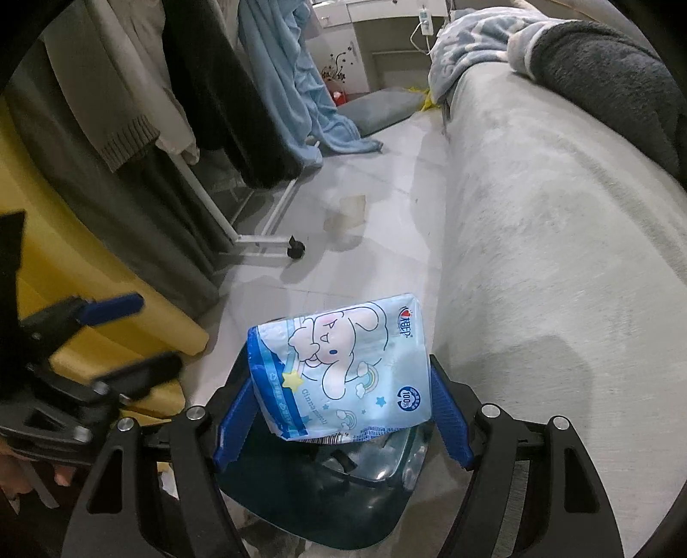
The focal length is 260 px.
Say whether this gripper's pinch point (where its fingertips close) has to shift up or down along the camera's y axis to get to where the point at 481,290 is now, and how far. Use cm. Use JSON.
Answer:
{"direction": "up", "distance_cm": 3.6}

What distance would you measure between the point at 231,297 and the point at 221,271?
12.2 cm

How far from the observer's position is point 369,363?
0.102 metres

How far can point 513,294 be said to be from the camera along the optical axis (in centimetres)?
12.1

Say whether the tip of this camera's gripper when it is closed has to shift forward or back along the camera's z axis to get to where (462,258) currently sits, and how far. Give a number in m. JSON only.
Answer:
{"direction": "forward", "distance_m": 0.076}

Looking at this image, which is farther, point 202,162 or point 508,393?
point 202,162

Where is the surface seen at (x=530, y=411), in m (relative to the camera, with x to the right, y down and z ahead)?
(0.078, 0.051, 0.080)

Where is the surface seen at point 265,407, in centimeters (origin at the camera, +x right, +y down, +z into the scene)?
(-3.2, 4.9, 9.9)

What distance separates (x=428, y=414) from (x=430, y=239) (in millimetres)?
611

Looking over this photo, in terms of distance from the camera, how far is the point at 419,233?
666mm

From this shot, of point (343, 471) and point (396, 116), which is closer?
point (343, 471)

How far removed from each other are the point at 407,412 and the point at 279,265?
2.195 ft

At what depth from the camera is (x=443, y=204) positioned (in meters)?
0.701

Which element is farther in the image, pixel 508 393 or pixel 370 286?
pixel 370 286

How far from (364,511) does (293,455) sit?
0.171m

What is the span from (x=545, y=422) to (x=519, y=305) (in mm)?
62

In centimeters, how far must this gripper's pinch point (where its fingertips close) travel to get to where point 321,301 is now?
50.5

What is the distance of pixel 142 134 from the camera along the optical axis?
23.0 cm

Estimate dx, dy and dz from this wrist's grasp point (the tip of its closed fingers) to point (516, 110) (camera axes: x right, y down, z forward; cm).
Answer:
(18.3, -22.6, 5.5)

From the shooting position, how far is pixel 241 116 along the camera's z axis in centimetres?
32.4

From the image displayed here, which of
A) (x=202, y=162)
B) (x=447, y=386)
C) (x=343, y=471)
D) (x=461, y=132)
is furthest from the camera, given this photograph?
(x=202, y=162)

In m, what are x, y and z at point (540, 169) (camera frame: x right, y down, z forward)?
(0.141, -0.085, 0.134)

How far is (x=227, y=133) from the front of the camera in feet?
1.140

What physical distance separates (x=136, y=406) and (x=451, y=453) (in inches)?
27.46

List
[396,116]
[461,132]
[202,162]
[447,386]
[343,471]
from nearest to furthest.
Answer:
[447,386], [461,132], [343,471], [202,162], [396,116]

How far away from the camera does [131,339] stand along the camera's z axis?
1.586 ft

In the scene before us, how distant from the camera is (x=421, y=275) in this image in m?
0.602
